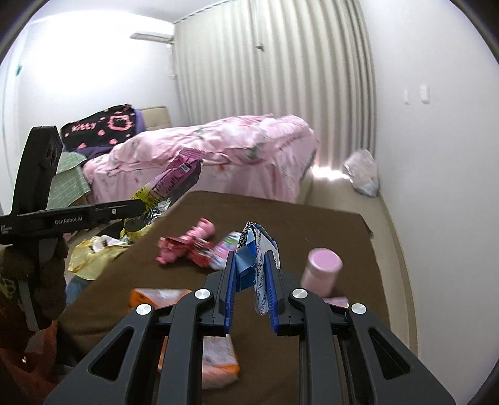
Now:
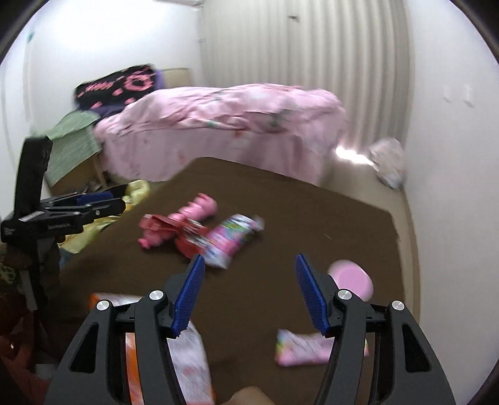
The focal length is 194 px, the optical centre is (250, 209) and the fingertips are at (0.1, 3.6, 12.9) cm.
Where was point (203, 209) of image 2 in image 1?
[205, 230]
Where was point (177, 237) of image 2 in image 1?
[190, 252]
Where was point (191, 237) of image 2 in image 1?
[200, 250]
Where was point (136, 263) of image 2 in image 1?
[157, 275]
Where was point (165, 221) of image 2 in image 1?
[178, 240]
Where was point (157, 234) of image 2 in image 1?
[171, 252]
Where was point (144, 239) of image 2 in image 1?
[161, 257]
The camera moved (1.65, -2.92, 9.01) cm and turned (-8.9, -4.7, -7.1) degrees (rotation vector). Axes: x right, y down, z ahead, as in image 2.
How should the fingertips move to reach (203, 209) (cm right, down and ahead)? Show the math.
Match in image 1: (205, 230)
Lens distortion: small
With the camera's turn undone = (205, 230) rotated by (8.9, 4.7, 7.1) degrees = (221, 195)
Parallax in x = 221 - 203 = 18 px
Pixels from centre = 221 - 250 = -29 px
Depth = (focal length * move right - pixels from centre * move ahead) / parallax = (194 * 1.65 - (-29) * 9.01) / 18 = (320.1 - (-261.29)) / 18 = 581.39 / 18 = 32.3 cm
Right of the camera = (x - centre x) * depth / focal length = (203 - 250) * 32.3 / 194 = -7.8 cm
Down from the camera = (y - centre y) * depth / focal length = (209 - 209) * 32.3 / 194 = 0.0 cm
Offset = (right, down, depth) - fingertips = (-7.8, 0.0, 32.3) - (0.1, 3.6, 12.9) = (-7.9, -3.6, 19.4) cm
Between the fingers? no
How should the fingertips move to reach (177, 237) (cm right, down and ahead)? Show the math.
Match in image 1: (190, 252)
Lens distortion: small
With the camera's turn undone = (190, 252) rotated by (8.9, 4.7, 7.1) degrees = (205, 214)
Parallax in x = 205 - 177 = 28 px
Pixels from centre = 205 - 250 = -45 px
Depth = (focal length * move right - pixels from centre * move ahead) / parallax = (194 * 1.65 - (-45) * 9.01) / 28 = (320.1 - (-405.45)) / 28 = 725.55 / 28 = 25.9 cm
Right of the camera ≈ -10.3 cm
Down from the camera ≈ 4.1 cm
Offset = (right, down, depth) - fingertips = (-10.3, 4.1, 25.9) - (0.1, 3.6, 12.9) = (-10.4, 0.5, 13.0) cm
Between the fingers? no
